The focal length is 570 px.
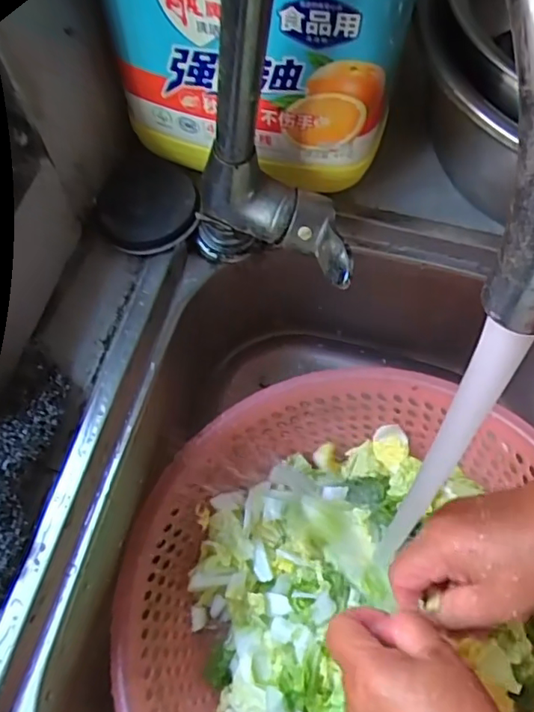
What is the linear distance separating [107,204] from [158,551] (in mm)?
274

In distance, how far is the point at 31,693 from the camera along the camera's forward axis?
33.2cm

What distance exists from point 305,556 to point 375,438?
11.9cm

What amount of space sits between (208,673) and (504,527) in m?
0.290

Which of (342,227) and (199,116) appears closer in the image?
(199,116)

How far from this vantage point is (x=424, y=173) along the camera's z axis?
1.546 feet

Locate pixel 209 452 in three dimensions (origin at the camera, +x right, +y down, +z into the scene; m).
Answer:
(-0.048, 0.079, 0.469)

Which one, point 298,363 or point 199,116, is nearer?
point 199,116

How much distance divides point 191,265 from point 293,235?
9.6 cm

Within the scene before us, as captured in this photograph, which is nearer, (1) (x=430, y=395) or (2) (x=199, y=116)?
(2) (x=199, y=116)

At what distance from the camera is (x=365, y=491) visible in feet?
1.584

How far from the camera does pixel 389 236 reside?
1.502ft

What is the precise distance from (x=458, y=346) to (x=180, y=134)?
315 millimetres

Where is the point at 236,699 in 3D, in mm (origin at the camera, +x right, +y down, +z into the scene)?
(-23, 261, 435)

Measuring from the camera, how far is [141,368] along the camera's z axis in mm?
411

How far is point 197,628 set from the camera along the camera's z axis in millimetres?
467

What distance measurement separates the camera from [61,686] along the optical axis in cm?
35.1

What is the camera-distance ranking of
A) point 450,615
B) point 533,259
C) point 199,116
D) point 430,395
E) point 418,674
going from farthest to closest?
point 430,395, point 199,116, point 450,615, point 418,674, point 533,259

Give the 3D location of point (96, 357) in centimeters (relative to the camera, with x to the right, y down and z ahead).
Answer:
(-12.3, 0.1, 41.1)

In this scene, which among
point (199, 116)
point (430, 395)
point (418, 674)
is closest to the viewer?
point (418, 674)

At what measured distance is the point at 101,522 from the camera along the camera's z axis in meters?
0.378

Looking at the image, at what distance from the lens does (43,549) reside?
35.1 cm

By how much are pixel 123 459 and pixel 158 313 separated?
0.109 m
